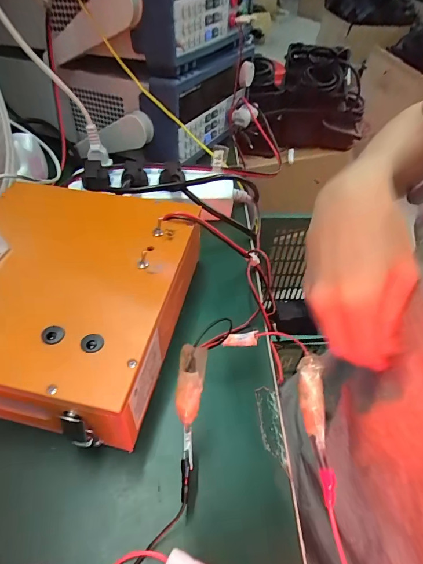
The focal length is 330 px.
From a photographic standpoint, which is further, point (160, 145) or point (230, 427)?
point (160, 145)

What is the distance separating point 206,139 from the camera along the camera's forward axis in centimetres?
50.7

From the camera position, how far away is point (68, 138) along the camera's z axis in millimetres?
505

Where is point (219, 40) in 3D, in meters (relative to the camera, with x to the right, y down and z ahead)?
(0.006, -0.291, 0.468)

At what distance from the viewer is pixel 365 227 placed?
0.220 meters

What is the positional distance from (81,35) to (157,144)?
13.3 centimetres

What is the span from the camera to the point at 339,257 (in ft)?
0.716

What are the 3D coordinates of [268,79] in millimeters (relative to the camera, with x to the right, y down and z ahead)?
(150, -547, 1051)

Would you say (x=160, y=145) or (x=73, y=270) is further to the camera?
(x=160, y=145)

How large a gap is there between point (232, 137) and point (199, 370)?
0.485 metres

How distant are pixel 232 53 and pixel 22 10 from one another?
0.827ft

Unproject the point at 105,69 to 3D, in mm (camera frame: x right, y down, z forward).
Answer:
(-127, -239, 422)

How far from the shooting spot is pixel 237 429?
0.766 feet

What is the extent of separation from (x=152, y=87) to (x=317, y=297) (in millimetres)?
316

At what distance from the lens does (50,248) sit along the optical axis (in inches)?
10.72

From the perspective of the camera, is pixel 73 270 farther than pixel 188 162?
No

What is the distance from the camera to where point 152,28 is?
38.3cm

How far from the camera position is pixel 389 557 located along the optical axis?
230mm

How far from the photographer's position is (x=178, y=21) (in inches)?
15.18

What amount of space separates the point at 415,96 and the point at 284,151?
5.778 ft

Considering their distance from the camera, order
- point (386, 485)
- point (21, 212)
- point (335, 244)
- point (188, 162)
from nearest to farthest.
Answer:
1. point (335, 244)
2. point (386, 485)
3. point (21, 212)
4. point (188, 162)

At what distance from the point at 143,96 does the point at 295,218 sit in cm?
69.8

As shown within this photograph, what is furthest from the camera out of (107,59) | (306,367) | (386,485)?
(107,59)
